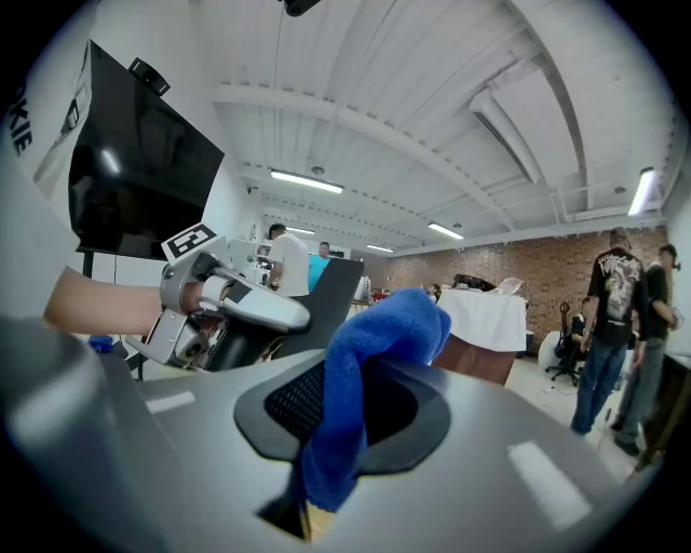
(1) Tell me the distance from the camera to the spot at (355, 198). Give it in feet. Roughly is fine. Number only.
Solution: 12
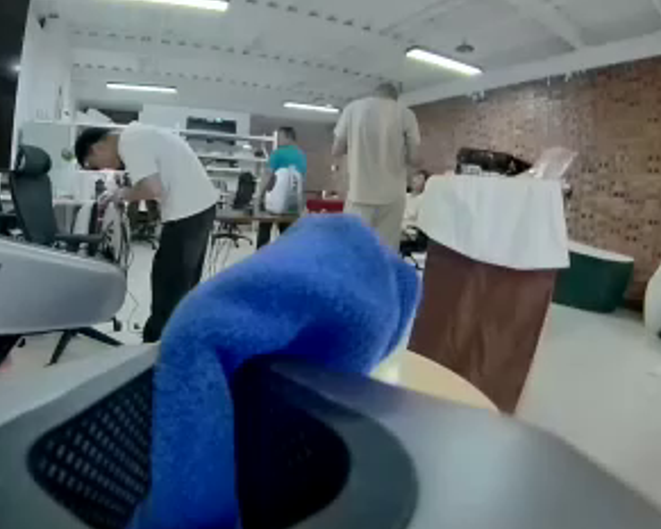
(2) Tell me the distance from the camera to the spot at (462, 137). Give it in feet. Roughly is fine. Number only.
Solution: 17
